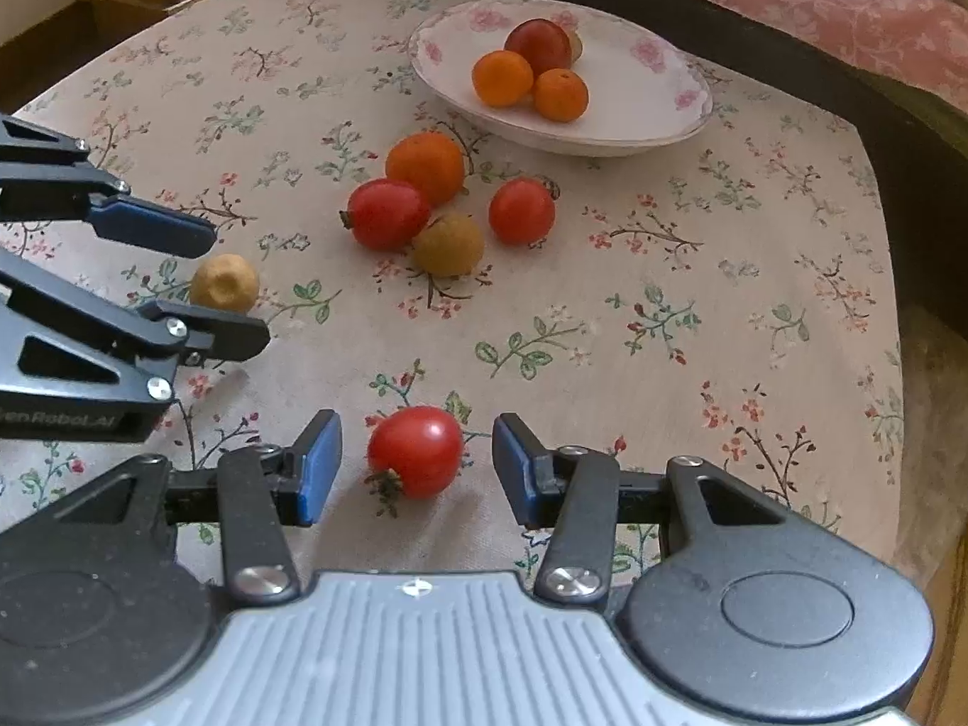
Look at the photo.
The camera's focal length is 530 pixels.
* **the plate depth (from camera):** 29 cm
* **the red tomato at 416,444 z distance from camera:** 14 cm
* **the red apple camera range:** 28 cm
